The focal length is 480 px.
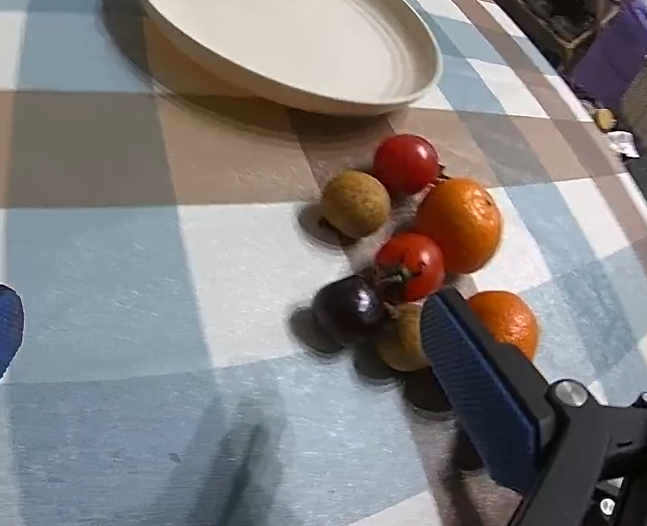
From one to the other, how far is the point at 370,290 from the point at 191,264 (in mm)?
63

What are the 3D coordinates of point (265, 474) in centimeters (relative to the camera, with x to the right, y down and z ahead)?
(-1.4, 6.7, 14.0)

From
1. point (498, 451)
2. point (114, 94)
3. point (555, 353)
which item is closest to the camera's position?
point (498, 451)

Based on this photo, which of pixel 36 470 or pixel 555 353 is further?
pixel 555 353

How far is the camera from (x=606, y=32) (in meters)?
1.160

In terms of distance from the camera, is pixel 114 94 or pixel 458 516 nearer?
pixel 458 516

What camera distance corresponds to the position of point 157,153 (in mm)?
181

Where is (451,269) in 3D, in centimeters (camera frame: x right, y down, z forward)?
(5.5, 0.4, 20.1)

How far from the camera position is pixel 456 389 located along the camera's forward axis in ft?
0.330

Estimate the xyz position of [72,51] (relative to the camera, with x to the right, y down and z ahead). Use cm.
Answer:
(-11.7, -9.7, 18.7)

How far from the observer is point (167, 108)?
195 millimetres

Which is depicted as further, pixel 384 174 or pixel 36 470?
pixel 384 174

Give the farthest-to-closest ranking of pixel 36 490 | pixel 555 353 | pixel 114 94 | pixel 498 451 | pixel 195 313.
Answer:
1. pixel 555 353
2. pixel 114 94
3. pixel 195 313
4. pixel 36 490
5. pixel 498 451

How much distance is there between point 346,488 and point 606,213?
11.42 inches

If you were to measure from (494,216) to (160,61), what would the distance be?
17.2 centimetres

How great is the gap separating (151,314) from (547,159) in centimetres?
29.6

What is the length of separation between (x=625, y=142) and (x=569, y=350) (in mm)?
810

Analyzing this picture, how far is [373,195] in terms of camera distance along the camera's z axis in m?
0.186

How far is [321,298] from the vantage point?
16.5 cm

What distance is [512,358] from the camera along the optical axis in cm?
9.0

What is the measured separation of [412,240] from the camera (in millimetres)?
181

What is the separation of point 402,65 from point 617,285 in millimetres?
210

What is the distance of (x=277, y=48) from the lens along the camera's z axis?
24.7cm
